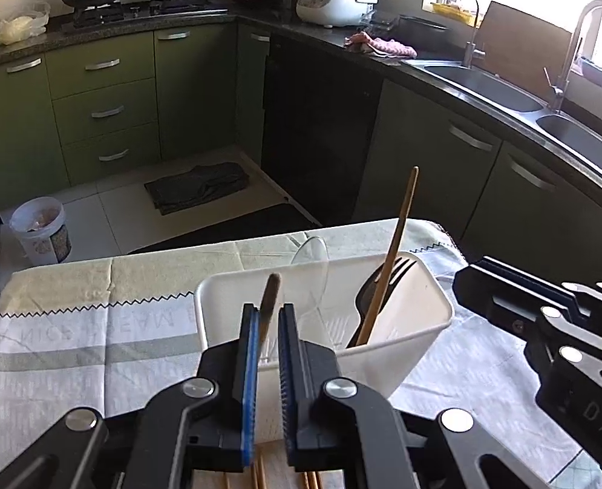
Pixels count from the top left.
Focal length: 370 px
(1) i need the depth for the point at <89, 139>
I need it in centimeters. A rough figure will do.
Solution: 140 centimetres
(2) What is the depth value of the point at <316, 404>? I need it in centimeters. A rough figure will do.
Solution: 8 centimetres
(3) the camera and the point at <386, 77> more than 210 centimetres apart?
Solution: no
